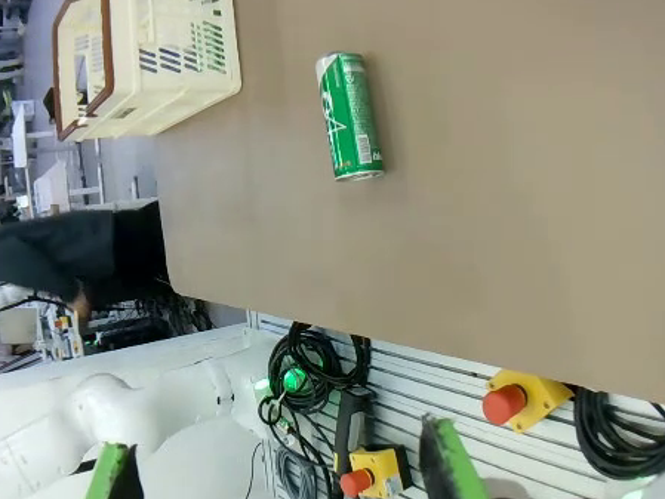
Can you measure the point at (551, 45) to the point at (415, 322) in inches? Roughly is fine. Answer in JSON.
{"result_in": 12}
Can you measure the point at (215, 193) to the point at (222, 431) in inches? Roughly is fine. Answer in JSON.
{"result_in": 52}
Can you measure the point at (308, 86) to the point at (535, 436) in inches? Roughly is fine. Answer in JSON.
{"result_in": 20}
Quick one: depth of the point at (415, 322) in inches? Roughly is fine. Answer in JSON.
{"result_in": 22}
i need the depth for the point at (215, 193)
(in inches) Roughly is fine. Answer in JSON.
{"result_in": 35}
Depth ordering question: the point at (535, 436) in front of the point at (551, 45) relative to the camera? Answer in JSON.
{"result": false}
Tell me how much more distant the point at (308, 86) is than the point at (508, 413). (in inches) Roughly is fine. Answer in JSON.
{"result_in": 5}
Could you estimate how far the point at (222, 431) is from the camera in inches? Roughly is fine. Answer in JSON.
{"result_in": 75}
